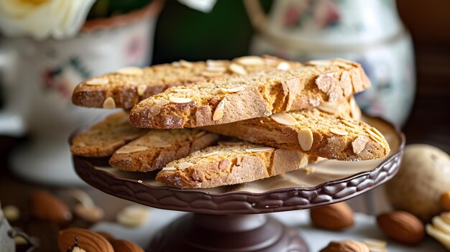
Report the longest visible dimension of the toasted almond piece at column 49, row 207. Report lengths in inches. 0.9 in
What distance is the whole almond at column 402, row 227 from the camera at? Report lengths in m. 0.481 m
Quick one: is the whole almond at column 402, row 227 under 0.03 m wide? yep
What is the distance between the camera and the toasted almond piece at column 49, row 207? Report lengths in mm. 519 mm
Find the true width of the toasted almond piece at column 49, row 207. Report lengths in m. 0.013 m
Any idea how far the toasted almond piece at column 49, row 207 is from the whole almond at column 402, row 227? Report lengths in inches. 6.9 in
